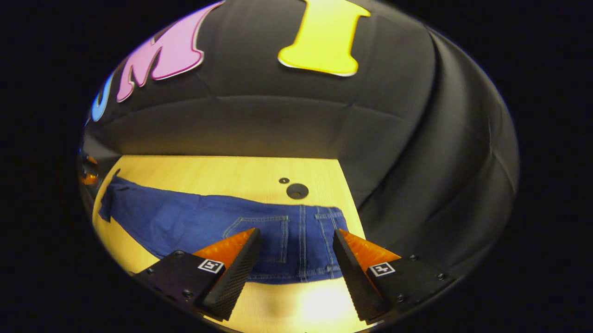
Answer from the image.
table position in the image:
(208, 175)
the jeans seen at (185, 222)–pixel (346, 172) distance:
20 inches
waistband pixel:
(327, 240)
